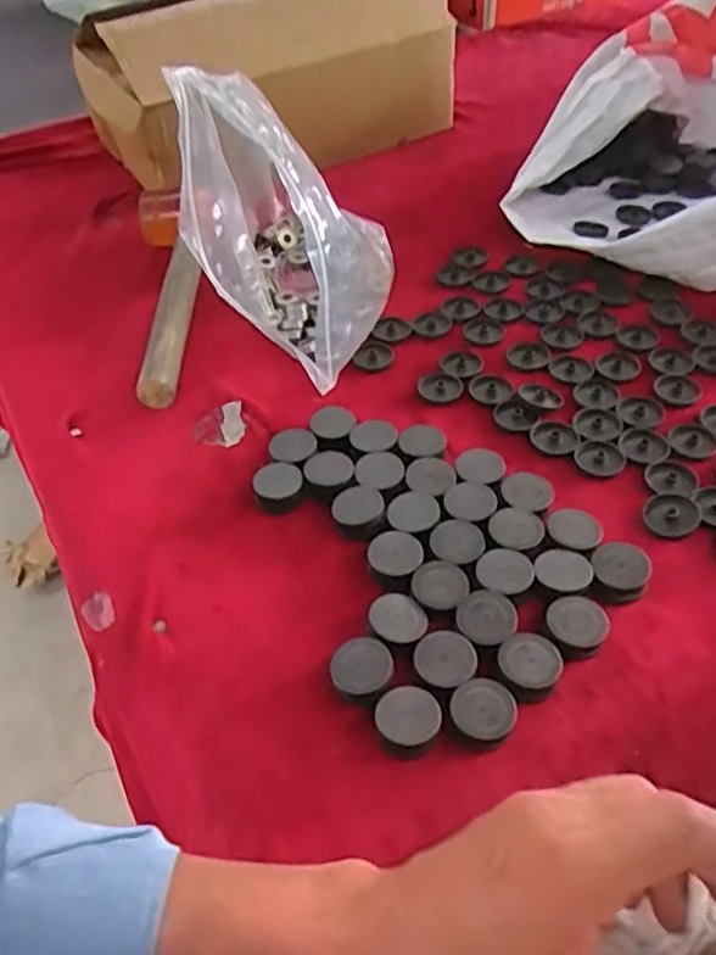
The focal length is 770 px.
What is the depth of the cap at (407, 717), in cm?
39.3
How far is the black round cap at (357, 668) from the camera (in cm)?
41.7
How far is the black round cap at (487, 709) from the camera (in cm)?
39.5
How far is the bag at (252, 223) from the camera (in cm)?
60.8
